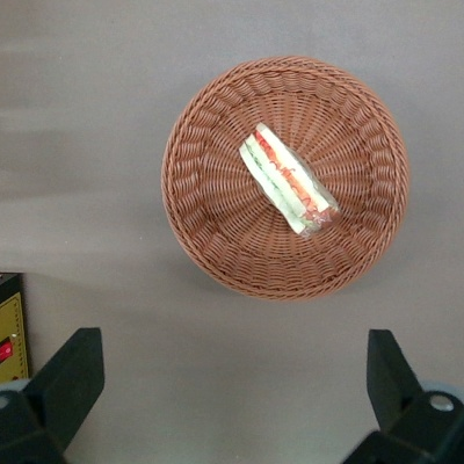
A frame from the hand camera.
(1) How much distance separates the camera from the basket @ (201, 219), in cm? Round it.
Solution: 58
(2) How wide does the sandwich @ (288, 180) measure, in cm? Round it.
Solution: 5
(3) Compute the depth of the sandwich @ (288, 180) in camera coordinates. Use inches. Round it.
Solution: 19
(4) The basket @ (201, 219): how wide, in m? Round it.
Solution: 0.29
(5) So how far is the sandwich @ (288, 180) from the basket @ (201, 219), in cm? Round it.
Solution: 15
